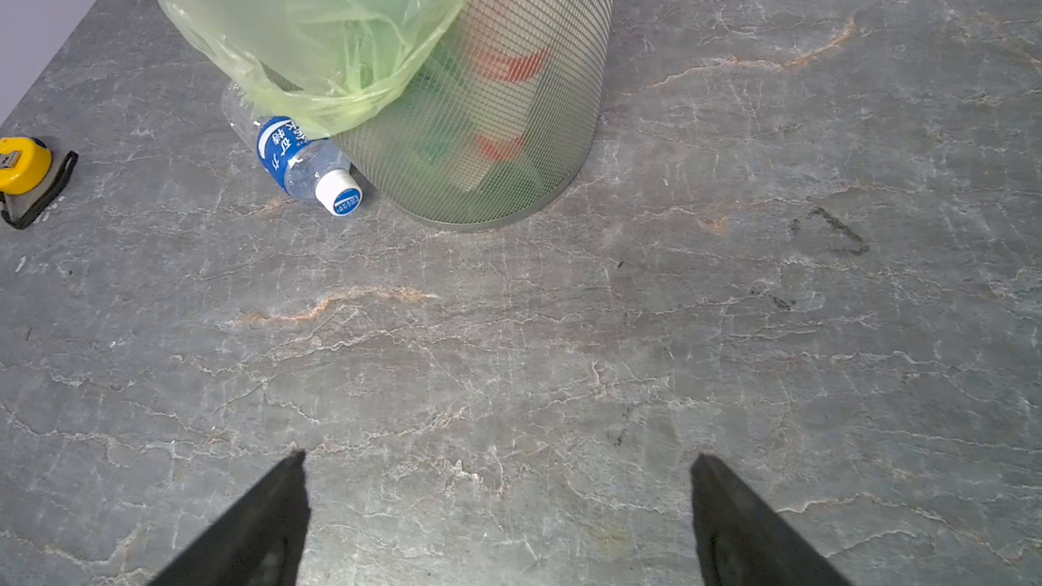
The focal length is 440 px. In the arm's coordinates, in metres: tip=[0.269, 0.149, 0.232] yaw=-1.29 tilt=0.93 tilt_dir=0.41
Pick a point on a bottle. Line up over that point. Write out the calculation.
Bottle: at (308, 165)
Spot straight below the gripper: (561, 475)
Gap right in the picture ≈ -0.188 m
Gap up in the picture ≈ 0.206 m
Picture right, in the arm's axes = (cos(yaw), sin(yaw)) = (cos(-1.29), sin(-1.29)) = (0.277, -0.961)
Picture up, in the arm's axes = (-sin(yaw), cos(yaw)) = (0.961, 0.277)
Move = gap right × picture right + gap up × picture up = -0.188 × (0.277, -0.961) + 0.206 × (0.961, 0.277) = (0.146, 0.238) m
New position = tip + move = (0.269, 0.149) + (0.146, 0.238) = (0.415, 0.387) m
Distance to move = √(0.146² + 0.238²) = 0.279 m
Already lined up (within 0.02 m)? 0.279 ≥ 0.02, so no
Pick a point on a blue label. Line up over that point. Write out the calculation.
Blue label: at (282, 137)
Spot straight below the gripper: (561, 475)
Gap right in the picture ≈ -0.207 m
Gap up in the picture ≈ 0.224 m
Picture right, in the arm's axes = (cos(yaw), sin(yaw)) = (cos(-1.29), sin(-1.29)) = (0.277, -0.961)
Picture up, in the arm's axes = (-sin(yaw), cos(yaw)) = (0.961, 0.277)
Move = gap right × picture right + gap up × picture up = -0.207 × (0.277, -0.961) + 0.224 × (0.961, 0.277) = (0.158, 0.261) m
New position = tip + move = (0.269, 0.149) + (0.158, 0.261) = (0.427, 0.410) m
Distance to move = √(0.158² + 0.261²) = 0.305 m
Already lined up (within 0.02 m)? 0.305 ≥ 0.02, so no
